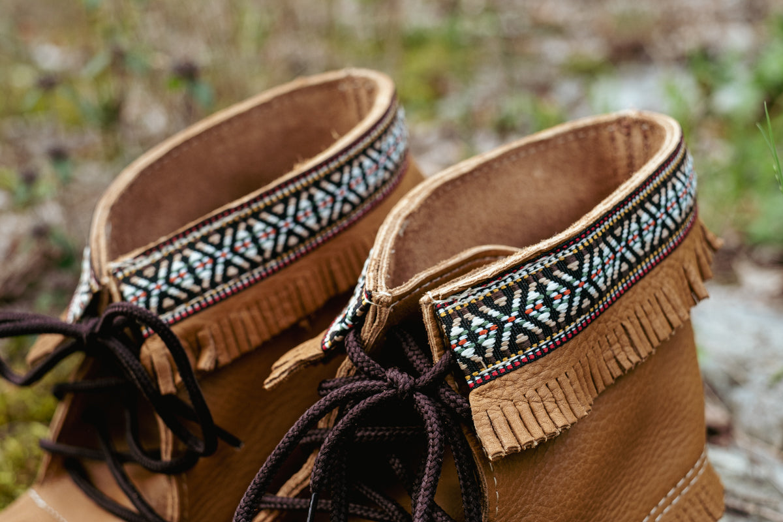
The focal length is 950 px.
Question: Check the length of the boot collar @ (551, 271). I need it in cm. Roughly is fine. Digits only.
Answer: 12

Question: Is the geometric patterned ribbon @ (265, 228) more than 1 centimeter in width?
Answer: yes

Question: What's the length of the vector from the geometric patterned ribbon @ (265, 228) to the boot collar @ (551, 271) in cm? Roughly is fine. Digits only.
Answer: 10

